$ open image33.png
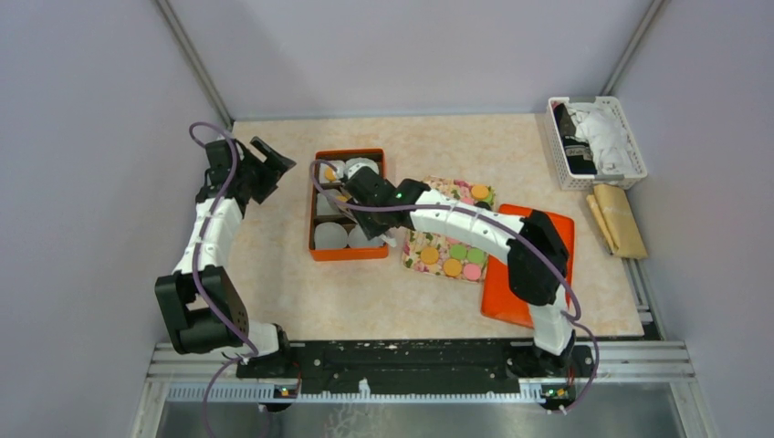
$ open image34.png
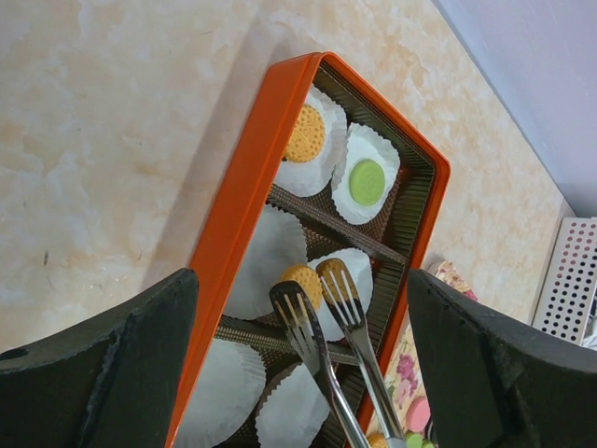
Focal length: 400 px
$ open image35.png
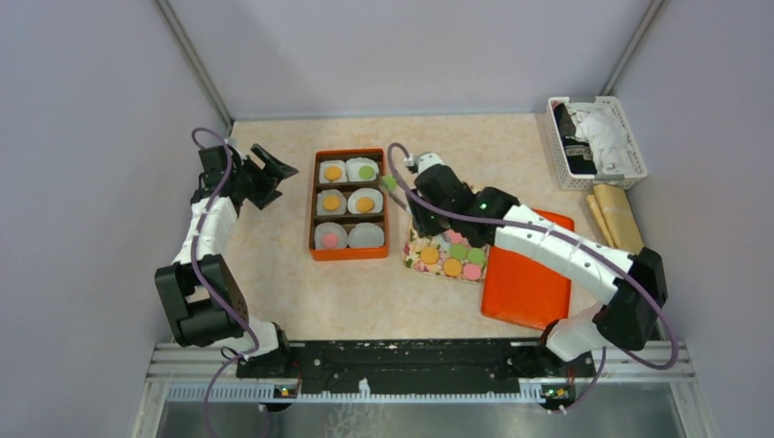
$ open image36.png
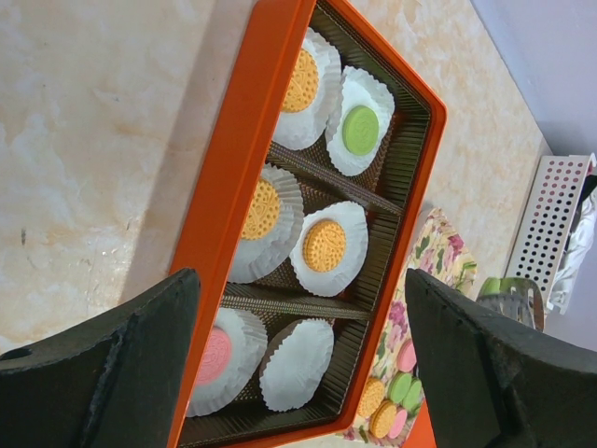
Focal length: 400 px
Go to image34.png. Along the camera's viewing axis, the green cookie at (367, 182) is 40 cm out.
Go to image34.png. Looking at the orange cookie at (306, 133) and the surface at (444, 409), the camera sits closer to the surface at (444, 409).
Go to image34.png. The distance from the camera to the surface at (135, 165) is 27 cm.
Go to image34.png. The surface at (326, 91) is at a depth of 33 cm.
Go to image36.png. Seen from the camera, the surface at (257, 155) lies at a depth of 24 cm.
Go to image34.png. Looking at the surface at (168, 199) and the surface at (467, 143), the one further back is the surface at (467, 143).
